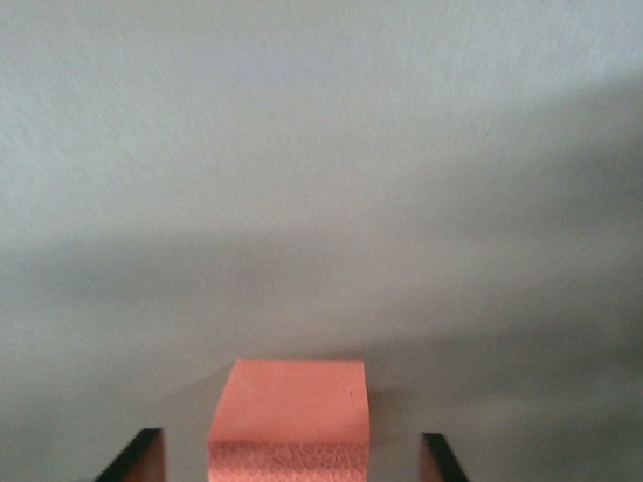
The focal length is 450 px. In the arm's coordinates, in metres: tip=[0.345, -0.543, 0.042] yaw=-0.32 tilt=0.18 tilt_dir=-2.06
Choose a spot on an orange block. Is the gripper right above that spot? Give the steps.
Orange block: at (290, 427)
Where the gripper would land: (293, 457)
Offset right in the image ≈ -0.001 m
Offset up in the image ≈ 0.015 m
Image right, in the arm's axes = (cos(yaw), sin(yaw)) = (cos(-0.32), sin(-0.32)) = (0.949, -0.315)
Image up, in the arm's axes = (-sin(yaw), cos(yaw)) = (0.315, 0.949)
Move = offset right × image right + offset up × image up = -0.001 × (0.949, -0.315) + 0.015 × (0.315, 0.949) = (0.004, 0.015) m
Target = tip + move = (0.345, -0.543) + (0.004, 0.015) = (0.349, -0.528) m
Length of the move = √(0.004² + 0.015²) = 0.016 m
Lined up (within 0.02 m)? 0.016 < 0.02, so yes
